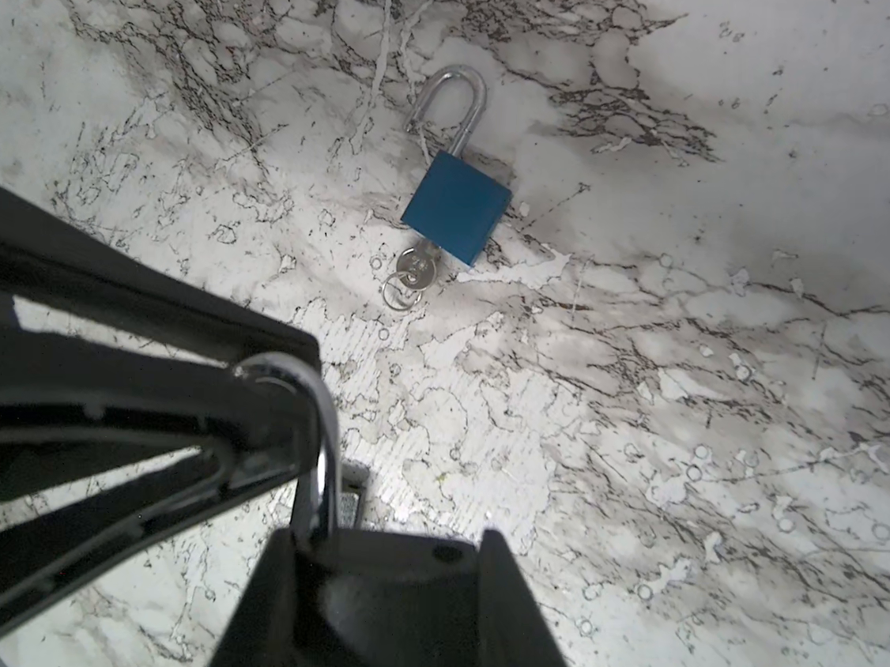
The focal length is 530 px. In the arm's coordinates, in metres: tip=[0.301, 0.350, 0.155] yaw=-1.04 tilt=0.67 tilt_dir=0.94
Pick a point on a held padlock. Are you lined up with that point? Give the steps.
Held padlock: at (383, 633)
Going straight down, the gripper lands at: (392, 562)
Offset right in the image ≈ 0.002 m
Offset up in the image ≈ -0.007 m
Image right, in the arm's axes = (cos(yaw), sin(yaw)) = (cos(-1.04), sin(-1.04)) = (0.506, -0.862)
Image up, in the arm's axes = (-sin(yaw), cos(yaw)) = (0.862, 0.506)
Move = offset right × image right + offset up × image up = 0.002 × (0.506, -0.862) + (-0.007) × (0.862, 0.506) = (-0.005, -0.005) m
Target = tip + move = (0.301, 0.350) + (-0.005, -0.005) = (0.296, 0.345) m
Distance to move = √((-0.005)² + (-0.005)²) = 0.007 m
Lined up (within 0.02 m)? 0.007 < 0.02, so yes
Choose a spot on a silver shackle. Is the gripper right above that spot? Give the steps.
Silver shackle: at (328, 454)
Going straight down, the gripper lands at: (392, 562)
Offset right in the image ≈ -0.011 m
Offset up in the image ≈ 0.018 m
Image right, in the arm's axes = (cos(yaw), sin(yaw)) = (cos(-1.04), sin(-1.04)) = (0.506, -0.862)
Image up, in the arm's axes = (-sin(yaw), cos(yaw)) = (0.862, 0.506)
Move = offset right × image right + offset up × image up = -0.011 × (0.506, -0.862) + 0.018 × (0.862, 0.506) = (0.010, 0.019) m
Target = tip + move = (0.301, 0.350) + (0.010, 0.019) = (0.311, 0.369) m
Distance to move = √(0.010² + 0.019²) = 0.021 m
Lined up (within 0.02 m)? 0.021 ≥ 0.02, so no
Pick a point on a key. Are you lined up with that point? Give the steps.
Key: at (416, 273)
Going straight down, the gripper lands at: (392, 562)
Offset right in the image ≈ -0.029 m (measured parallel to the ground, though from here the point appears right of the landing spot)
Offset up in the image ≈ 0.065 m
Image right, in the arm's axes = (cos(yaw), sin(yaw)) = (cos(-1.04), sin(-1.04)) = (0.506, -0.862)
Image up, in the arm's axes = (-sin(yaw), cos(yaw)) = (0.862, 0.506)
Move = offset right × image right + offset up × image up = -0.029 × (0.506, -0.862) + 0.065 × (0.862, 0.506) = (0.041, 0.058) m
Target = tip + move = (0.301, 0.350) + (0.041, 0.058) = (0.342, 0.408) m
Distance to move = √(0.041² + 0.058²) = 0.071 m
Lined up (within 0.02 m)? 0.071 ≥ 0.02, so no
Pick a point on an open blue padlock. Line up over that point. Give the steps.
Open blue padlock: at (455, 208)
Going straight down, the gripper lands at: (392, 562)
Offset right in the image ≈ -0.010 m (measured parallel to the ground, though from here the point appears right of the landing spot)
Offset up in the image ≈ 0.089 m
Image right, in the arm's axes = (cos(yaw), sin(yaw)) = (cos(-1.04), sin(-1.04)) = (0.506, -0.862)
Image up, in the arm's axes = (-sin(yaw), cos(yaw)) = (0.862, 0.506)
Move = offset right × image right + offset up × image up = -0.010 × (0.506, -0.862) + 0.089 × (0.862, 0.506) = (0.072, 0.054) m
Target = tip + move = (0.301, 0.350) + (0.072, 0.054) = (0.373, 0.404) m
Distance to move = √(0.072² + 0.054²) = 0.090 m
Already lined up (within 0.02 m)? 0.090 ≥ 0.02, so no
